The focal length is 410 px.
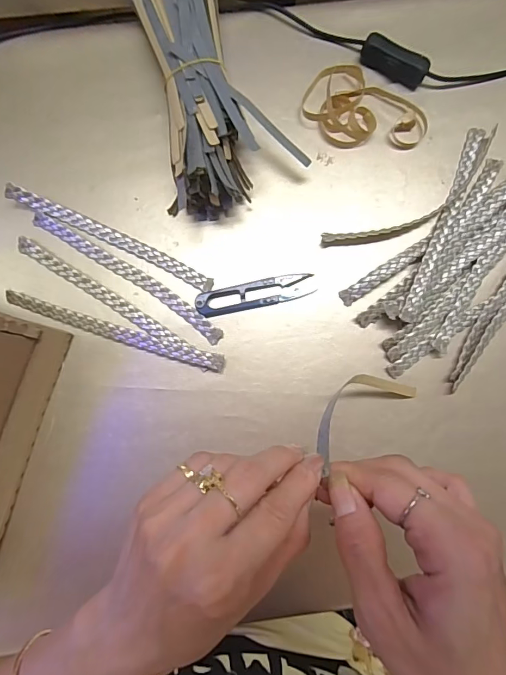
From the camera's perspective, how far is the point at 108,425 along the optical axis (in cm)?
34.4

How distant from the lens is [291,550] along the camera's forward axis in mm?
198

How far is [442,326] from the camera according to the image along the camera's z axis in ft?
1.14

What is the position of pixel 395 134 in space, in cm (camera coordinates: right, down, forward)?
(12.7, -18.0, 36.7)

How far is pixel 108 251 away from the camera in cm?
35.4

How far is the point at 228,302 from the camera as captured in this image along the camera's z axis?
1.151 ft

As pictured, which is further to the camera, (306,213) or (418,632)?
(306,213)

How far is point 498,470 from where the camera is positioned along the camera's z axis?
0.34m

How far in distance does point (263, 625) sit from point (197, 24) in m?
0.50

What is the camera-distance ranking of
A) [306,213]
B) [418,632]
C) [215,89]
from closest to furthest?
[418,632]
[215,89]
[306,213]

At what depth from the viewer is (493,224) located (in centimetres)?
35.4

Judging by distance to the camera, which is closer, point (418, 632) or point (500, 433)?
point (418, 632)

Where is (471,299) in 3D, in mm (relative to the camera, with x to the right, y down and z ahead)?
(185, -32, 349)

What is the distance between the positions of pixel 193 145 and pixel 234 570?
287mm

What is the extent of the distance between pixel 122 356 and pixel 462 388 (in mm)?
289

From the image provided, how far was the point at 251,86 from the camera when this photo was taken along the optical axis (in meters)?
0.38

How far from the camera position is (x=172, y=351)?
13.46 inches

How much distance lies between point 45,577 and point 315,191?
1.276 ft

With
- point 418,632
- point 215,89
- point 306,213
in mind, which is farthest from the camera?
point 306,213

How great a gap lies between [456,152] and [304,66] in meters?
0.16

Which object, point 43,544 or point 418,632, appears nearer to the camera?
point 418,632

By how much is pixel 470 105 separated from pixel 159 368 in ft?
1.19

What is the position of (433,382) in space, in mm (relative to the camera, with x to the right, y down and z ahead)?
(154, 39, 351)
